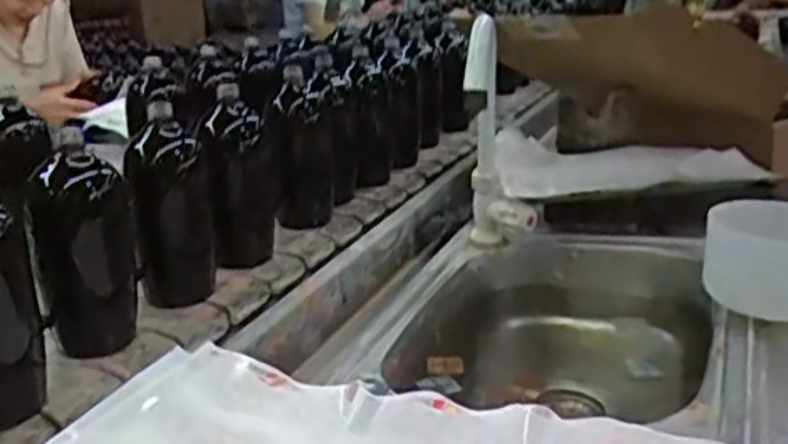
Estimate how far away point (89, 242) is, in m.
0.736
